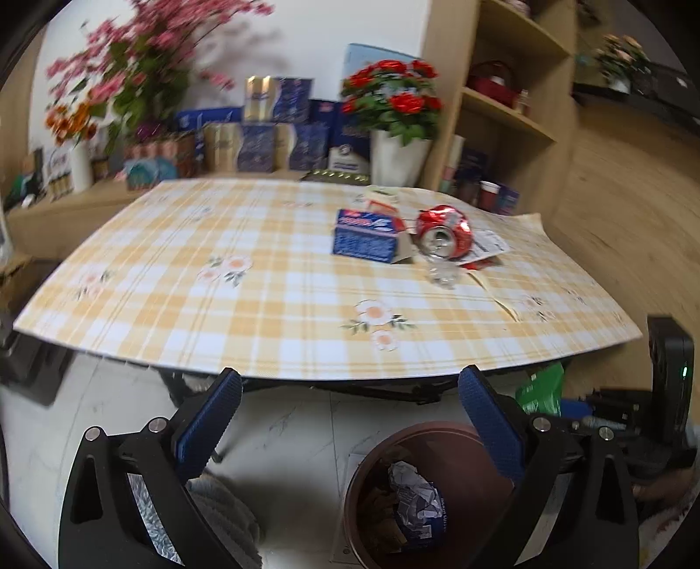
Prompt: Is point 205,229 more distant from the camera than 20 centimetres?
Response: Yes

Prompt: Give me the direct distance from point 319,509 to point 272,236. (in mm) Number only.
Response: 583

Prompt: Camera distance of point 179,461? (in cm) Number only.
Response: 5.4

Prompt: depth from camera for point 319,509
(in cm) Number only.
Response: 46.0

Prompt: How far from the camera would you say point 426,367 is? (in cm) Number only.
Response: 22.8

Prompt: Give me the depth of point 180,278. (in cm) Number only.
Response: 26.5

